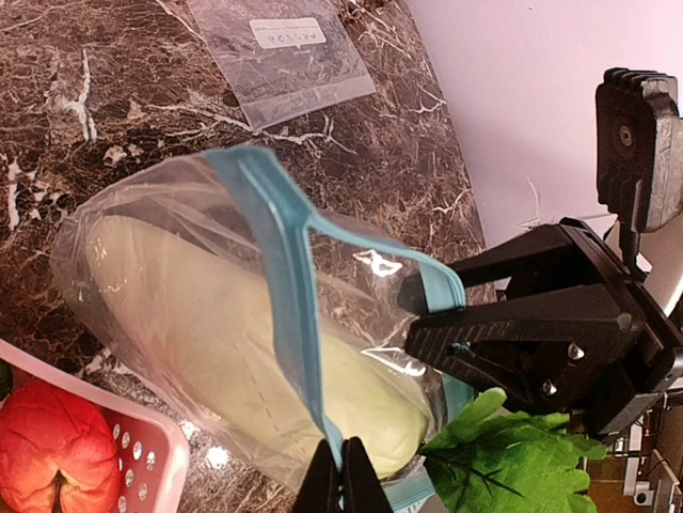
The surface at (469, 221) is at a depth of 61.3 cm.
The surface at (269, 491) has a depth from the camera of 24.0 cm.
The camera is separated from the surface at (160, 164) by 22.0 cm.
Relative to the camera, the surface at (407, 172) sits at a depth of 46.5 cm.
